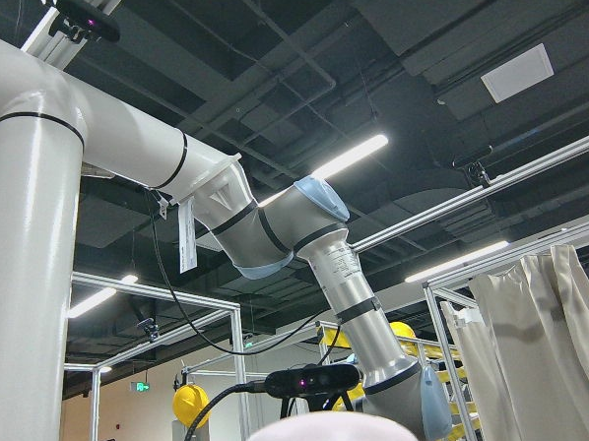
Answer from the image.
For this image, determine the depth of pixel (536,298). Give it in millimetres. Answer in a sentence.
Looking through the camera, pixel (536,298) is about 1739 mm away.
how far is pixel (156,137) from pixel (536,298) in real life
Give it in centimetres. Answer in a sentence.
The real-world distance between pixel (536,298) and pixel (156,137) is approximately 156.6 cm.
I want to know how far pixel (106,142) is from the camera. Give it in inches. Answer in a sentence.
Relative to the camera, pixel (106,142) sits at a depth of 28.5 in.
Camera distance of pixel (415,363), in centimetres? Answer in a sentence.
The range from the camera to pixel (415,363) is 79.3 cm.
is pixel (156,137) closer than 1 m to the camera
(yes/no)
Yes
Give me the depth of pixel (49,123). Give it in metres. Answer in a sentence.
From where the picture was taken, pixel (49,123) is about 0.635 m away.
